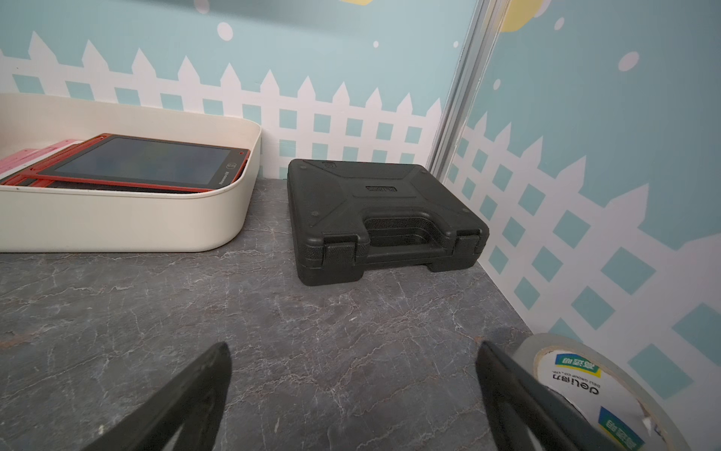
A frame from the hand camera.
[INFO] the tablet at [113, 160] from gripper fingertips: 17.1 inches
[INFO] the black hard case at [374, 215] side relative to gripper (left/right): Right
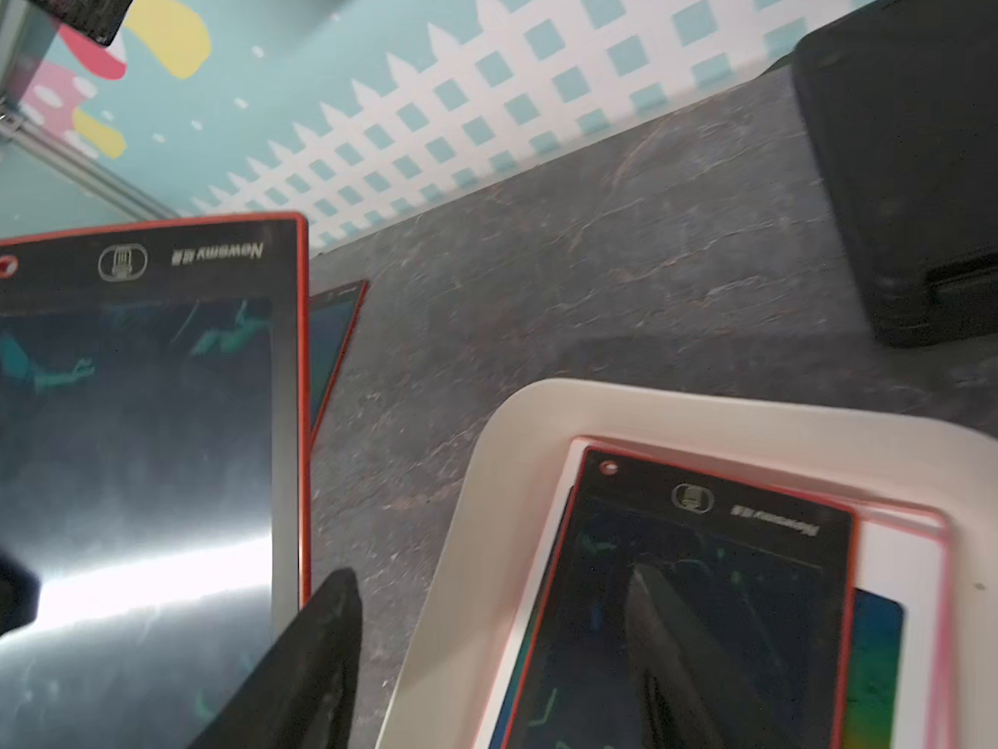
[INFO] the tablet at [129, 449] from gripper fingertips: 6.6 inches
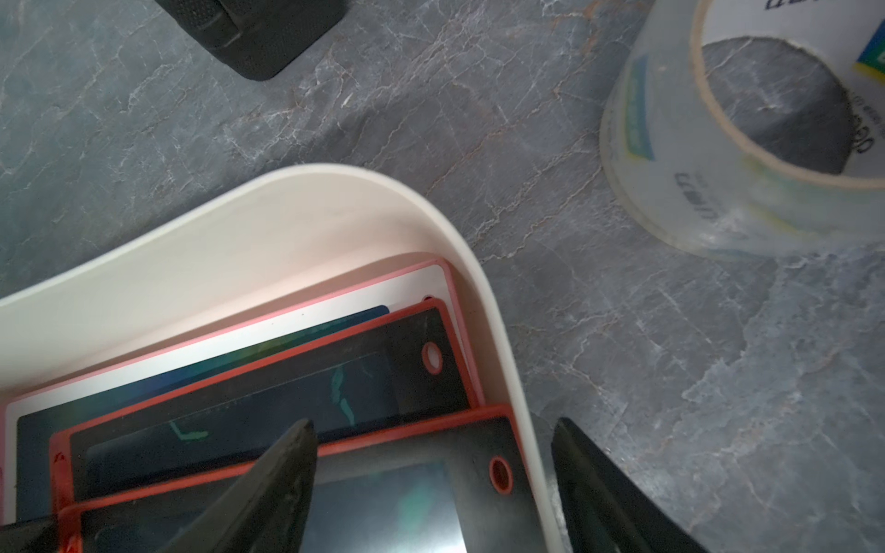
[INFO] the tape roll from gripper fingertips: 4.2 inches
